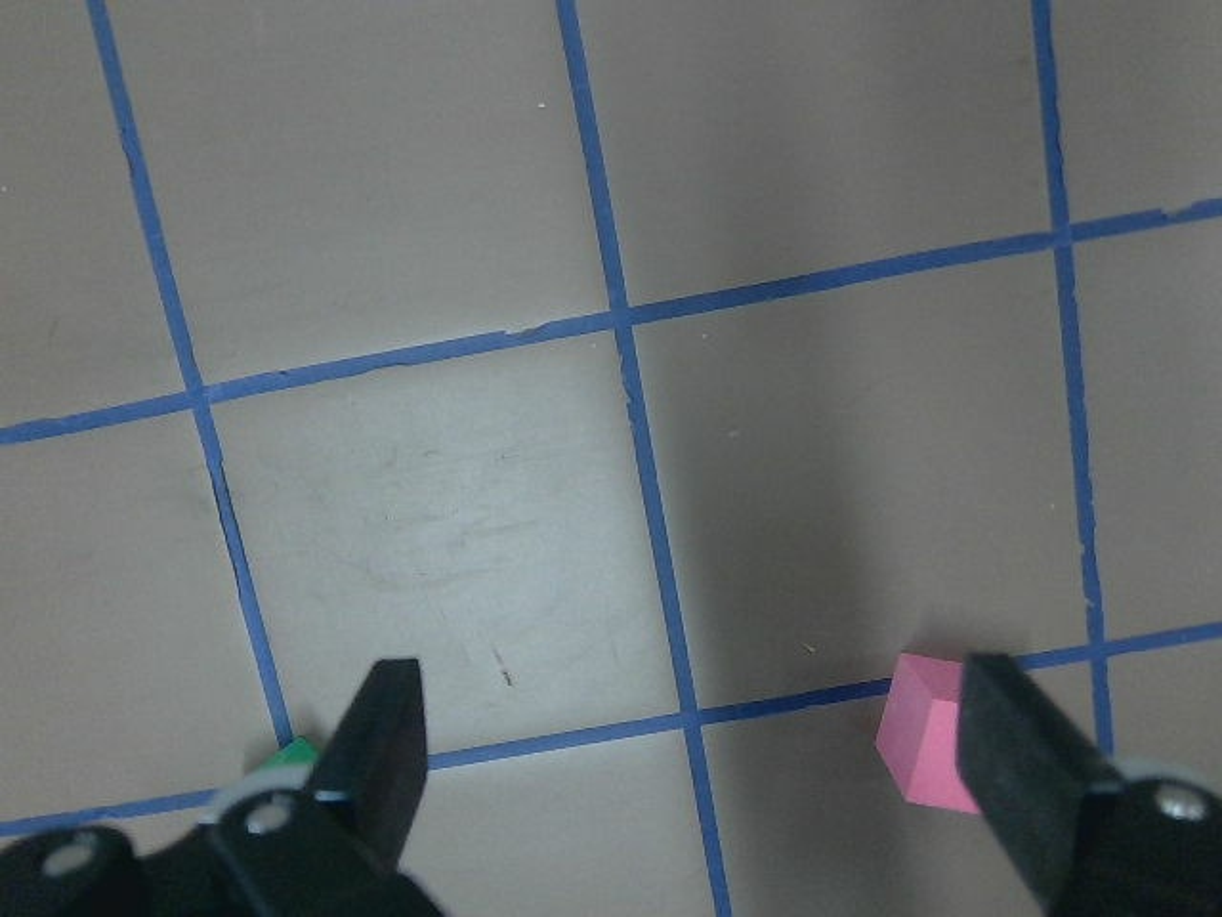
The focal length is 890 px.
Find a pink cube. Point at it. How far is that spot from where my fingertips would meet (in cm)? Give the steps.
Where the fingertips would meet: pixel (690, 672), depth ≈ 15.9 cm
Pink cube: pixel (932, 738), depth ≈ 45.5 cm
Forward = object depth − fingertip depth = 45.5 − 15.9 = 29.6 cm
Right of the fingertips ≈ 14.5 cm
Down from the fingertips ≈ 10.5 cm
Distance = √(forward² + right² + down²) = √(29.6² + 14.5² + 10.5²) = 34.6 cm
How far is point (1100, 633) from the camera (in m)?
0.511
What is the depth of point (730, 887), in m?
0.543
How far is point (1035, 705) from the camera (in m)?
0.123
